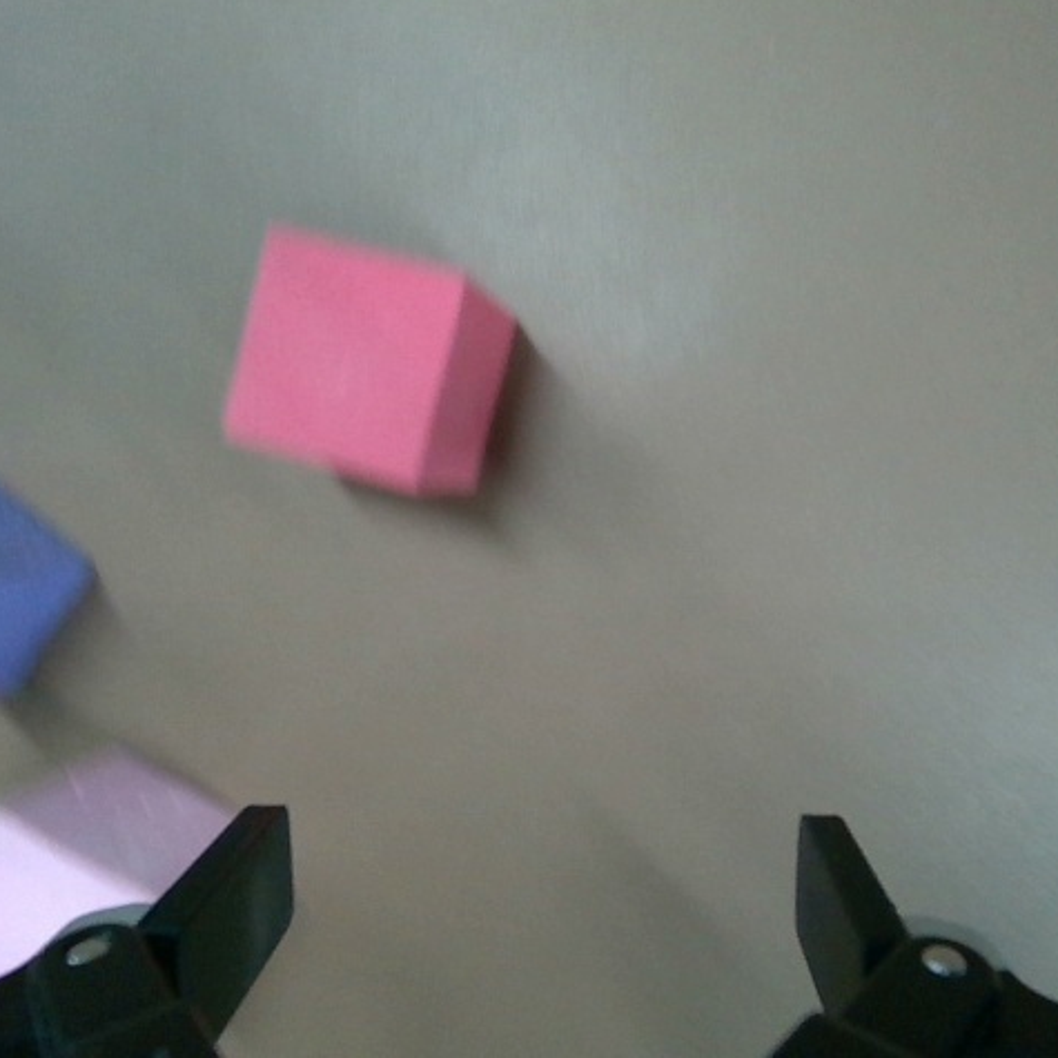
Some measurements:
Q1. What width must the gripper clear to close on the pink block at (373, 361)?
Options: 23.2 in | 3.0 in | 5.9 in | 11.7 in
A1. 3.0 in

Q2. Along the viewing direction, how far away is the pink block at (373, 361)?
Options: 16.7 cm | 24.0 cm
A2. 24.0 cm

